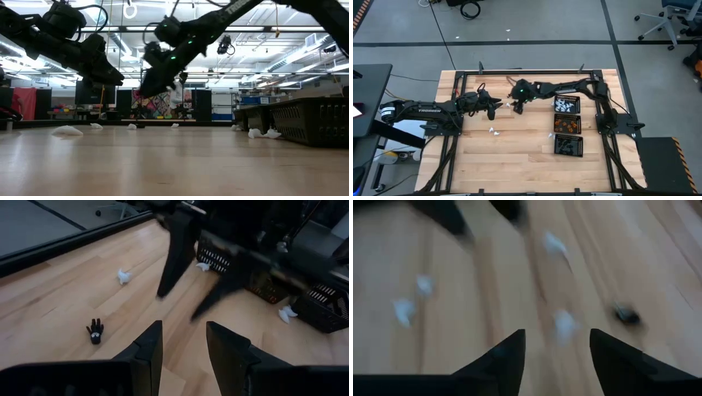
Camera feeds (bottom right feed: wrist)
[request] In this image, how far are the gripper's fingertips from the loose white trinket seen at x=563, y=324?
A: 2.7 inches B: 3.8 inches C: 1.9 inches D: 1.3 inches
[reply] B
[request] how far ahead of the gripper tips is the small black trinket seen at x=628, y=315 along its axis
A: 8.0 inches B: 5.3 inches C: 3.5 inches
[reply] C
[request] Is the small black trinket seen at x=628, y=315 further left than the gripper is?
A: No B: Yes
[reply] A
